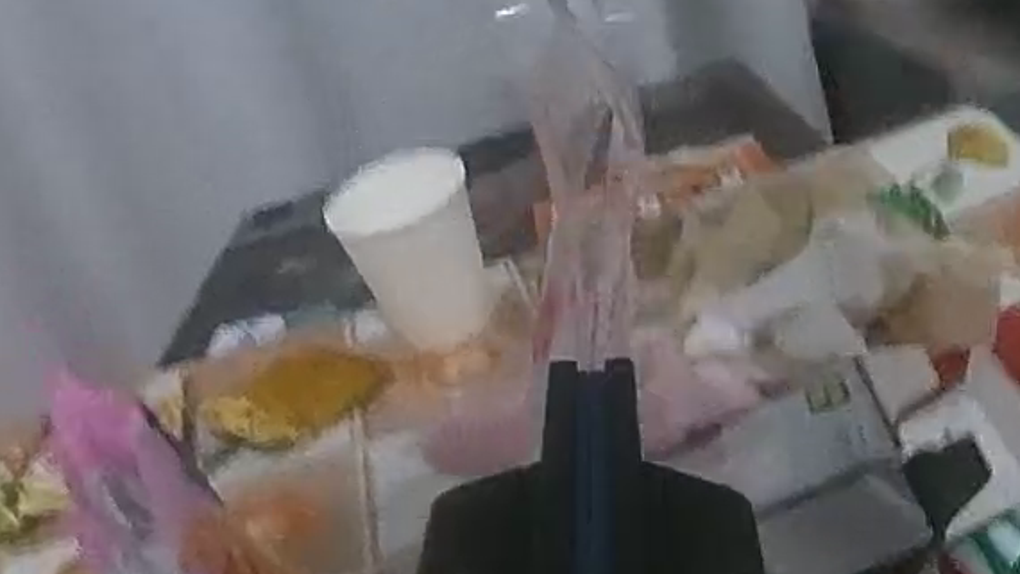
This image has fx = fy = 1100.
Tell me the distance from the viewpoint to the white paper cup at pixel (403, 219). [mm] Format: JSON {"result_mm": 522}
I'm about to grab the white paper cup at pixel (403, 219). How wide is it? [mm] Format: JSON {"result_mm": 61}
Actual length of the white paper cup at pixel (403, 219), please. [mm] Format: JSON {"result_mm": 103}
